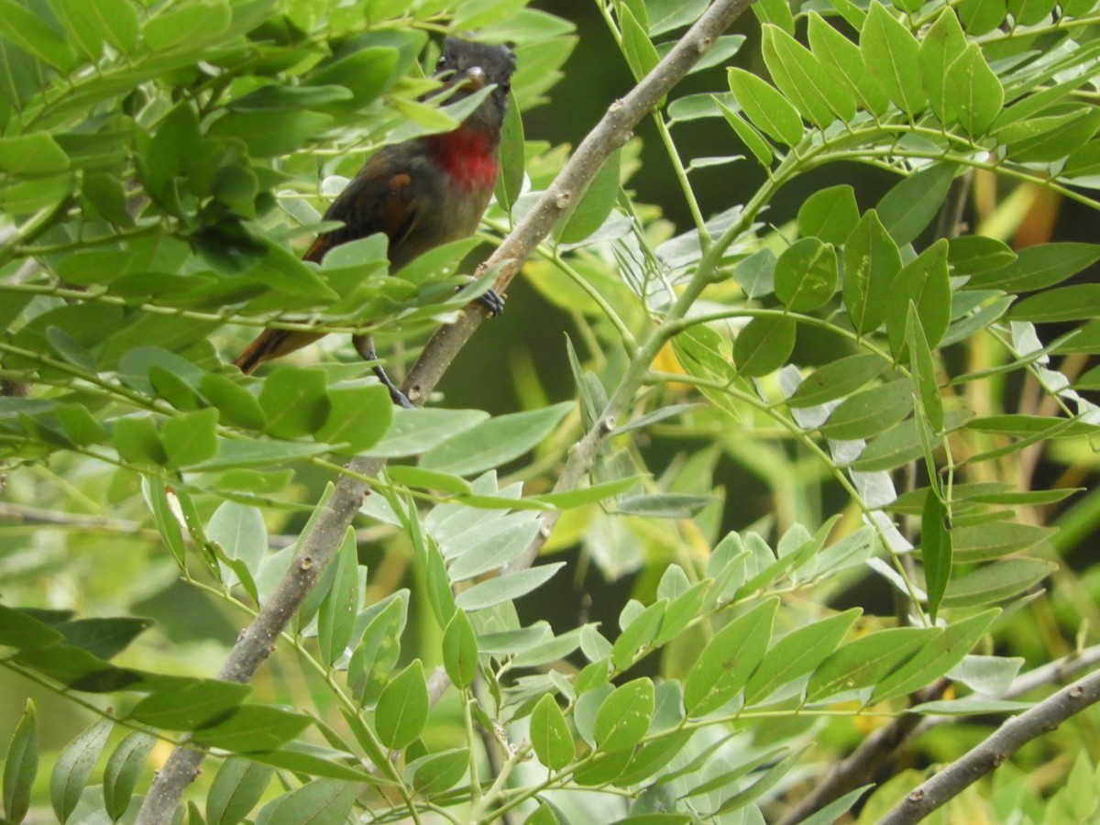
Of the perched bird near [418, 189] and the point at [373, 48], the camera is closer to the point at [373, 48].
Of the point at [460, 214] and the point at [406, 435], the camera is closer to the point at [406, 435].
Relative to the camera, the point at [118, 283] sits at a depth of forty-one centimetres.
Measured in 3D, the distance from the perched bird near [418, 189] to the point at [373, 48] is thirty-one centimetres.
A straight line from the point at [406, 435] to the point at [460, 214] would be thirty-one centimetres long.
